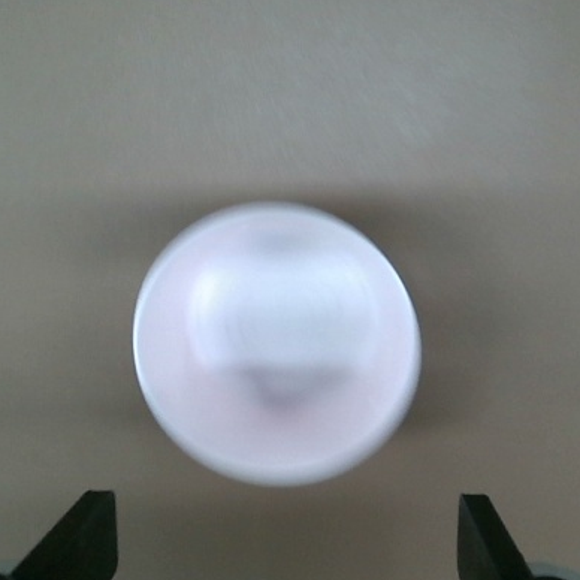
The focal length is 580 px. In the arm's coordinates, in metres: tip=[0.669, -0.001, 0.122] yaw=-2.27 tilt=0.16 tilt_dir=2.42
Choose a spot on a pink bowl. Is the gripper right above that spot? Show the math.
Pink bowl: pixel (277, 343)
Spot straight below the gripper: (305, 353)
Gap right in the picture ≈ -0.014 m
Gap up in the picture ≈ 0.005 m
Picture right, in the arm's axes = (cos(yaw), sin(yaw)) = (cos(-2.27), sin(-2.27)) = (-0.644, -0.765)
Picture up, in the arm's axes = (-sin(yaw), cos(yaw)) = (0.765, -0.644)
Move = gap right · picture right + gap up · picture up = -0.014 · (-0.644, -0.765) + 0.005 · (0.765, -0.644) = (0.013, 0.007) m
Goal = tip + move = (0.669, -0.001) + (0.013, 0.007) = (0.682, 0.006) m
Length of the move = √(0.013² + 0.007²) = 0.015 m
Lined up (within 0.02 m)? 0.015 < 0.02, so yes
